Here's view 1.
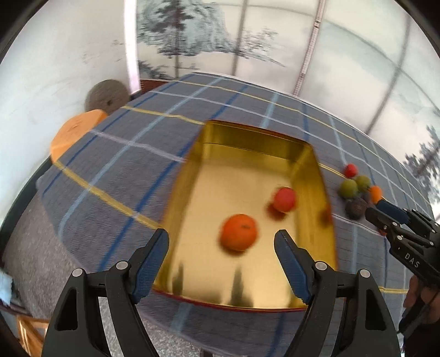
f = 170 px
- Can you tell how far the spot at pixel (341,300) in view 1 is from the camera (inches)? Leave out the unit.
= 5.5
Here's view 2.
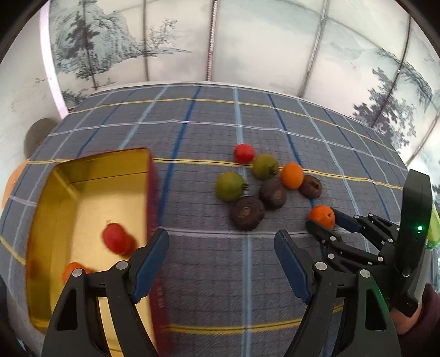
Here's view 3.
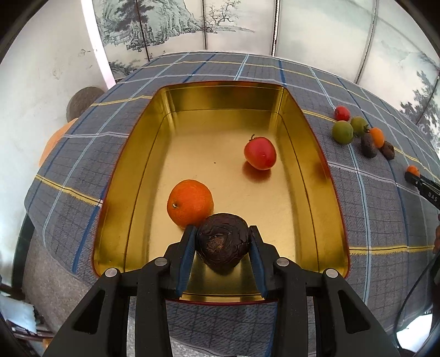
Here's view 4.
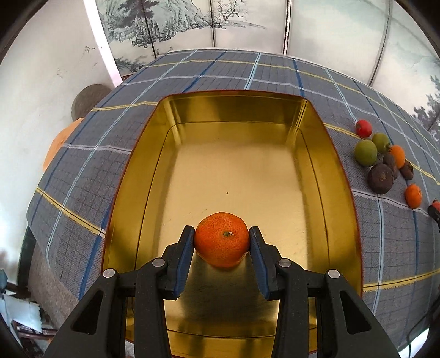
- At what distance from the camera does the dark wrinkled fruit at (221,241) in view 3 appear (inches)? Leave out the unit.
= 3.9
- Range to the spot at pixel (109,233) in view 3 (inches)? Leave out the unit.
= 4.3
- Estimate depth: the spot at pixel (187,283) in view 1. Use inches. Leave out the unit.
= 5.9
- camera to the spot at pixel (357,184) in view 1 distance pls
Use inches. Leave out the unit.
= 9.9
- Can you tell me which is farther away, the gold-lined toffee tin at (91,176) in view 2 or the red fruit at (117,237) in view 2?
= gold-lined toffee tin
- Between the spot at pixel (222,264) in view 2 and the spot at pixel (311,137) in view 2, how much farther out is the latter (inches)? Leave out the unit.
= 6.3
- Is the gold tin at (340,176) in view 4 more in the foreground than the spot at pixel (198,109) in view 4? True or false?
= true
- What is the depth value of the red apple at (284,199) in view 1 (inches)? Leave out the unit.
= 7.7
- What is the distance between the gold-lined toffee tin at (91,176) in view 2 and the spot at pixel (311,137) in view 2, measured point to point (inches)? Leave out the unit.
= 16.8
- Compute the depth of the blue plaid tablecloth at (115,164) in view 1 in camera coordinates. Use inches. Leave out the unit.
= 9.2
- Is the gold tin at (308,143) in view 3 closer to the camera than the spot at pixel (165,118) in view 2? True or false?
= true
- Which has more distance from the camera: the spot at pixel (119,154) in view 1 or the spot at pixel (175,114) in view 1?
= spot at pixel (175,114) in view 1
